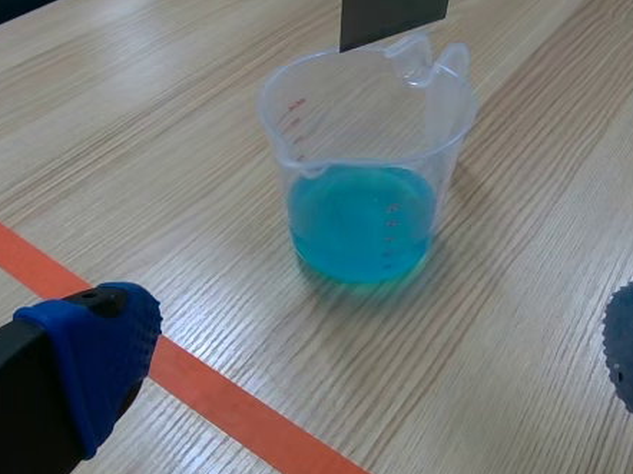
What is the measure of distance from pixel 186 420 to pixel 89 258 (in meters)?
0.11

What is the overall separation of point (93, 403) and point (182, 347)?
0.17 meters

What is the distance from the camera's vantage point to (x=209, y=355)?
25.5 cm

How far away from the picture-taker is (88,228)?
0.32 metres

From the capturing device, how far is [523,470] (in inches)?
8.36

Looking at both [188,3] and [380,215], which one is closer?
[380,215]

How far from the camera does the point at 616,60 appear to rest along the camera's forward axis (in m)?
0.42

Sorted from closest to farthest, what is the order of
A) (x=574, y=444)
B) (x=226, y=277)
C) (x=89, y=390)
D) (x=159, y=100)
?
(x=89, y=390)
(x=574, y=444)
(x=226, y=277)
(x=159, y=100)

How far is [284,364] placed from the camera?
0.25 metres

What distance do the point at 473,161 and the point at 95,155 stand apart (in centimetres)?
23.5

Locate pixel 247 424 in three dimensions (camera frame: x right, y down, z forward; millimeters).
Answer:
(-29, 79, 231)

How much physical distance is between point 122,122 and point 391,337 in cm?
24.0

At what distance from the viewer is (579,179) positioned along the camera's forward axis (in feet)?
1.08

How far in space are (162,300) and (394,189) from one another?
127 millimetres

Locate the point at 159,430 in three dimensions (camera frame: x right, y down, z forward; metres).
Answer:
(-0.065, 0.081, 0.231)

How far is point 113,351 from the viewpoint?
0.316ft

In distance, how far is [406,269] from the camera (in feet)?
0.91

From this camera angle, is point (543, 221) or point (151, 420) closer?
point (151, 420)

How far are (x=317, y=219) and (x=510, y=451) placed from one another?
0.13m

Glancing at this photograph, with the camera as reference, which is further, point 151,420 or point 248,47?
point 248,47

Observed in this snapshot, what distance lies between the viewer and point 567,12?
48.0cm

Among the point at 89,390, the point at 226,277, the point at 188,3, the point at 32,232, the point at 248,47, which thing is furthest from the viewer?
the point at 188,3

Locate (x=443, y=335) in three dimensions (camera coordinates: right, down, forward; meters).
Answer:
(0.059, 0.046, 0.258)
